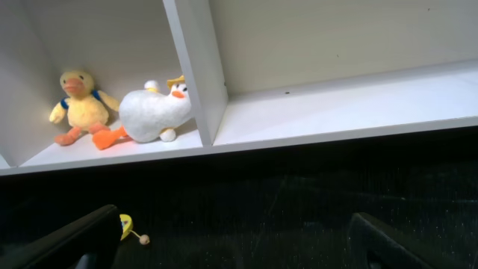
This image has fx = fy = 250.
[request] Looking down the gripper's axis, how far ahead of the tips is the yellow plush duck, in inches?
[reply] 12.6
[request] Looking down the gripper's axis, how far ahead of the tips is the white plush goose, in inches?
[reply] 9.3
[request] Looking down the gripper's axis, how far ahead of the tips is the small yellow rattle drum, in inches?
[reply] 6.3
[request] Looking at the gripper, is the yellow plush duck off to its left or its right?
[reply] left
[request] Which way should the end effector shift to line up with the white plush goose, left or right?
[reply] left
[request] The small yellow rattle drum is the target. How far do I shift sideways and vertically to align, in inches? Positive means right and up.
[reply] [-6.0, -7.6]
